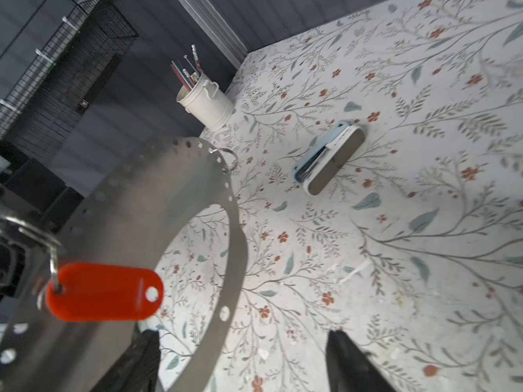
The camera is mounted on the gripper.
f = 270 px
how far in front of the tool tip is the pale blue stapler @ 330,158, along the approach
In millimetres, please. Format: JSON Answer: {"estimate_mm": 268}
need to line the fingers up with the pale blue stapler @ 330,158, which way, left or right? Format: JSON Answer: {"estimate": "right"}
